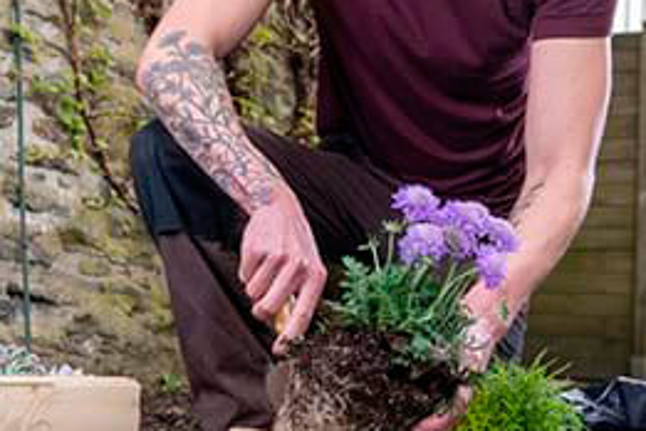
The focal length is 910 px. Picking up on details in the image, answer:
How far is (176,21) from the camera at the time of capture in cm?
180

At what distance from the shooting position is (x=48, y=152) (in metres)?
2.87

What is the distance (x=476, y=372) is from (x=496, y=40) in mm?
857

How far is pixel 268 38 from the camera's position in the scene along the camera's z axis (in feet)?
13.6

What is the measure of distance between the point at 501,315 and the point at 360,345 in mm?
260

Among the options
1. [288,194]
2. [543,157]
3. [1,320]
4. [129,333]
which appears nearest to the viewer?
[288,194]

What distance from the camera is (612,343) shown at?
5.04 metres

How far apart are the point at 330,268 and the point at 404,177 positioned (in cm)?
31

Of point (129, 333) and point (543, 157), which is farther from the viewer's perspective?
point (129, 333)

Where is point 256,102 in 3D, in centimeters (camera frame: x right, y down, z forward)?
(-30, -49, 404)

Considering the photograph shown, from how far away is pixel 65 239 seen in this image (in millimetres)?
2926

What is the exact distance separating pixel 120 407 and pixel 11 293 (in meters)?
1.10

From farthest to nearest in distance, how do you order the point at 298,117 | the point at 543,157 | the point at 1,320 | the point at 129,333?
the point at 298,117 > the point at 129,333 > the point at 1,320 > the point at 543,157

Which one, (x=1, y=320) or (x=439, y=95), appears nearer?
(x=439, y=95)

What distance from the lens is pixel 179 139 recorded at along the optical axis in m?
1.74

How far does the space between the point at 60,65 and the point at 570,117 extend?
177 cm

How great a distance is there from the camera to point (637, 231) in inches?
199

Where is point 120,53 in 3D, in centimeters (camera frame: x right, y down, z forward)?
(-73, -58, 328)

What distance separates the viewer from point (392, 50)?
6.64ft

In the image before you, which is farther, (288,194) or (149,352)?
(149,352)

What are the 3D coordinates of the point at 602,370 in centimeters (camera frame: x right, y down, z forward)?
(150, 85, 507)

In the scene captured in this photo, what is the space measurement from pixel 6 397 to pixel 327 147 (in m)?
1.05

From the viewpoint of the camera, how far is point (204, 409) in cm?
190
